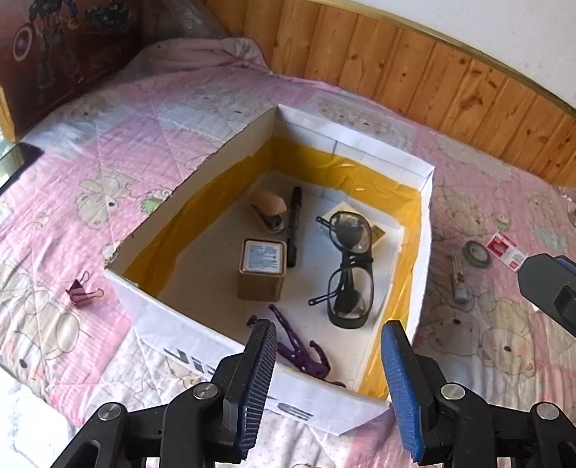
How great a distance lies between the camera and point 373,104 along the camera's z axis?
2.422 ft

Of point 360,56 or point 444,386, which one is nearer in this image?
point 444,386

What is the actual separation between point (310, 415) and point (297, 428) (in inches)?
1.65

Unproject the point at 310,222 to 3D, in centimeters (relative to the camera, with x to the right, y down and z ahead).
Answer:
(3.0, -1.6, 44.0)

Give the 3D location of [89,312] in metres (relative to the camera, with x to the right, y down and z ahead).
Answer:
(-0.221, 0.083, 0.307)

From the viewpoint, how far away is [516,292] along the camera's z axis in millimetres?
412

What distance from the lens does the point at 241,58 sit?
741 mm

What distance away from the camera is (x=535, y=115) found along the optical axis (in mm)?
588

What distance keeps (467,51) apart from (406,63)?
0.15 meters

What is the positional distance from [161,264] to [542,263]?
297 millimetres

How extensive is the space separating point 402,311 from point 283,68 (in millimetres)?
700

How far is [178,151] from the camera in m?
0.51

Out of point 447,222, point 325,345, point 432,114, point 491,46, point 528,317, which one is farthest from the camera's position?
point 432,114

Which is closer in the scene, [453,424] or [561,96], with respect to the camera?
[453,424]

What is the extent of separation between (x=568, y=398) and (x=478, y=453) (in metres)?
0.47

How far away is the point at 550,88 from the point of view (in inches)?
20.91

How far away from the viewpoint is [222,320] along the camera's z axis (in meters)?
0.33

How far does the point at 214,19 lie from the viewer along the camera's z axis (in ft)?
2.29

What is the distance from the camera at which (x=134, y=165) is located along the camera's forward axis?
470 mm

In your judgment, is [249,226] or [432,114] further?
[432,114]

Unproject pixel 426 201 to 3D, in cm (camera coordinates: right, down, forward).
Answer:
(15.5, -3.7, 34.7)

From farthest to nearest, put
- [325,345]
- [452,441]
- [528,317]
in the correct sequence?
[528,317] > [325,345] > [452,441]

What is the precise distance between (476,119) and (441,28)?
239 mm
